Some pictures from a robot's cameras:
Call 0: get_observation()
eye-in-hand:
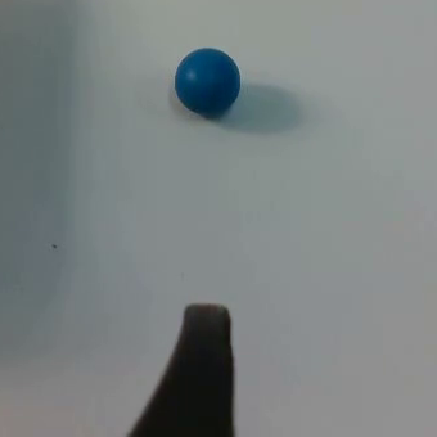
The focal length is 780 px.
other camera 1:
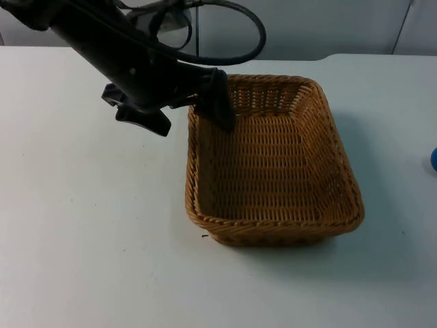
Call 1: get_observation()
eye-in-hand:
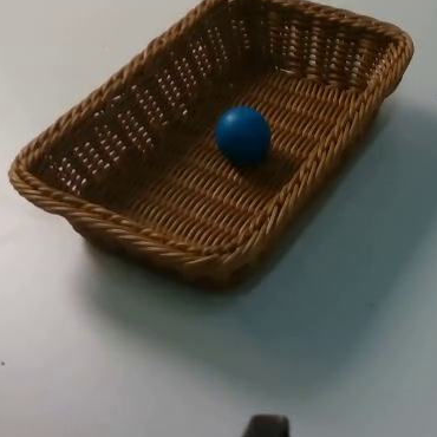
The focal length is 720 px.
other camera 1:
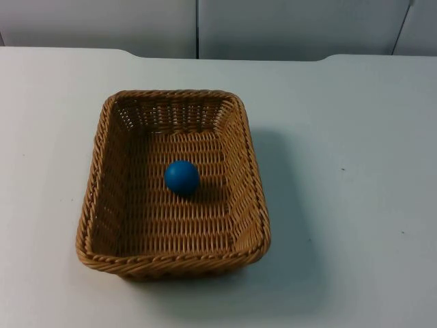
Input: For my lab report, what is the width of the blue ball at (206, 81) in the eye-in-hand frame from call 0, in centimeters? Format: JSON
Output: {"answer_cm": 4.3}
